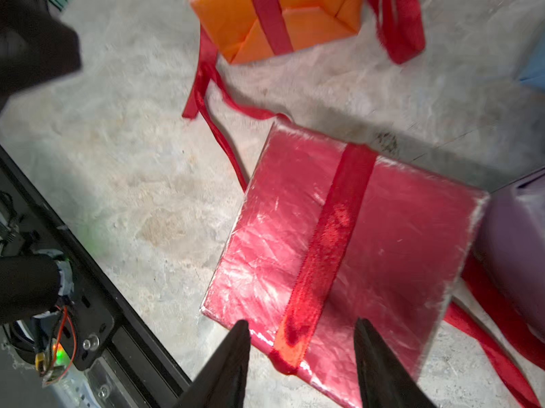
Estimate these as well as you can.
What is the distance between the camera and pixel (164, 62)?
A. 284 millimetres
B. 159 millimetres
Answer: A
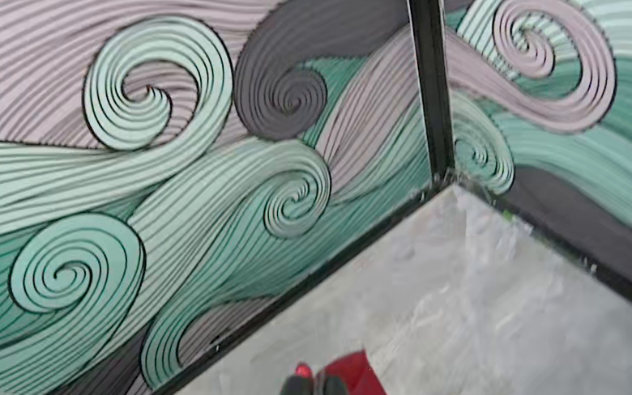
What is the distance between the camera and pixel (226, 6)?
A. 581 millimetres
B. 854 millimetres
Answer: A
